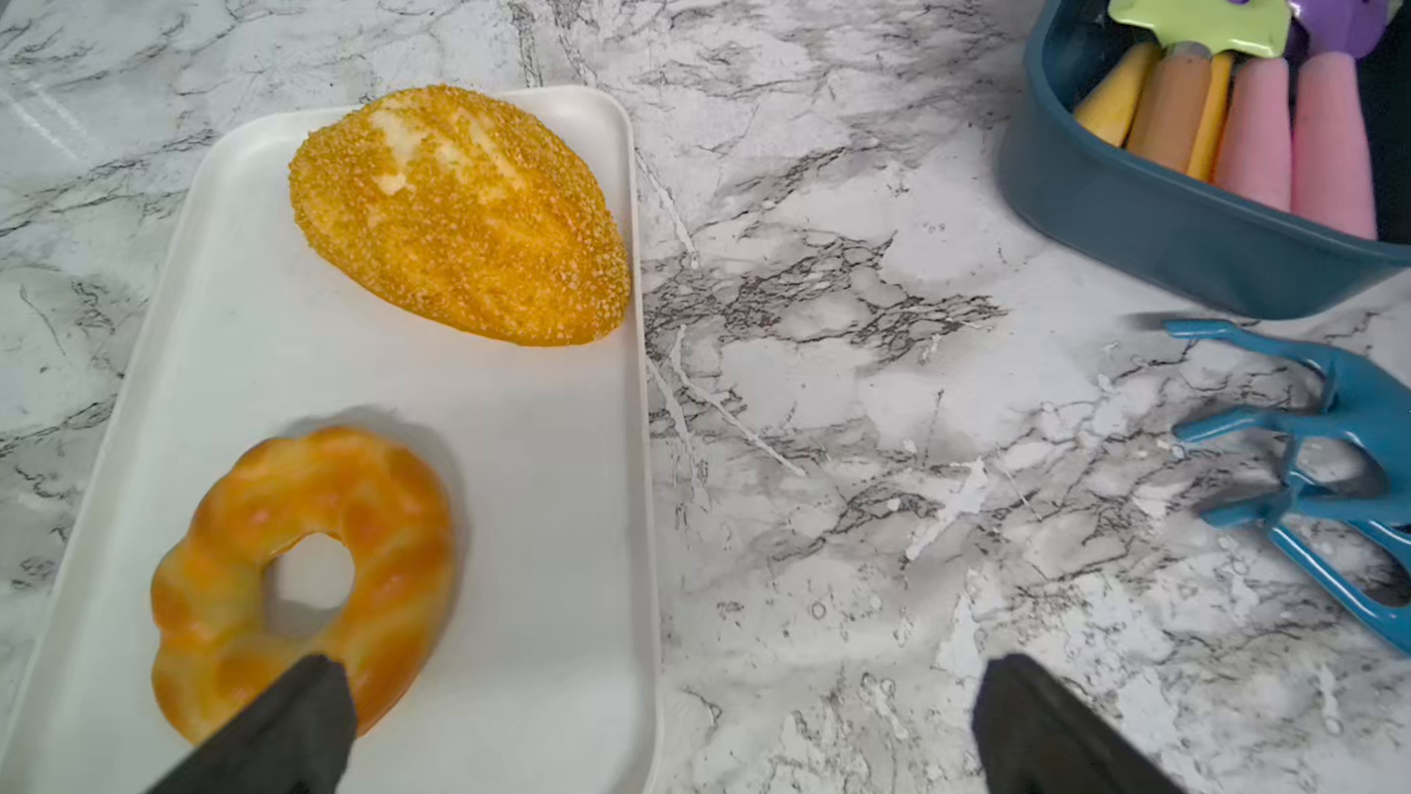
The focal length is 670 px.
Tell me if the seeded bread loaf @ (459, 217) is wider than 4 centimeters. Yes.
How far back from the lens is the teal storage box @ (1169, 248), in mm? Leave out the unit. 257
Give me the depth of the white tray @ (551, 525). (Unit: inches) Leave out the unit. 9.8
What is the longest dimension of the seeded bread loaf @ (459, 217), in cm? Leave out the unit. 15.5
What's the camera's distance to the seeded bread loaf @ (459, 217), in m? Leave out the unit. 0.257
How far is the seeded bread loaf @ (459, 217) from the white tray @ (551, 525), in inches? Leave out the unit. 4.5
